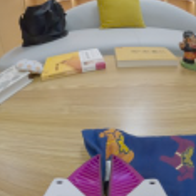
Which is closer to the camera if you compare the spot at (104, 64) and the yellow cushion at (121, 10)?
The spot at (104, 64).
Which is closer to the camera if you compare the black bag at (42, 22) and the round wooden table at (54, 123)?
The round wooden table.
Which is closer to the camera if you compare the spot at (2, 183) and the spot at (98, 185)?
The spot at (98, 185).
